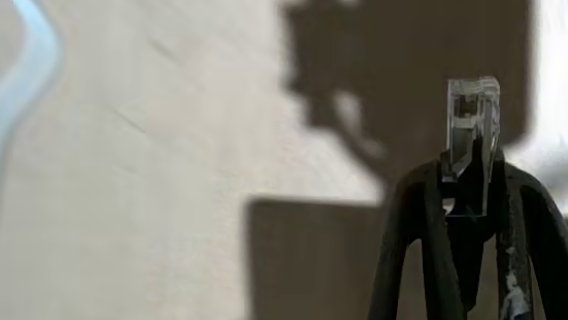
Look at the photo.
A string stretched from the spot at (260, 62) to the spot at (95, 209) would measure 8.1 cm.
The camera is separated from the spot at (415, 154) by 18.5 cm.
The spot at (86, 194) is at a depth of 24.3 cm.
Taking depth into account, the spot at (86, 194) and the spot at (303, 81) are 9.1 cm apart.
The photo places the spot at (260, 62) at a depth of 20.6 cm.
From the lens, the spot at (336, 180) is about 19.8 cm away.
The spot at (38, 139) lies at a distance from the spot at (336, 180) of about 11.1 cm.
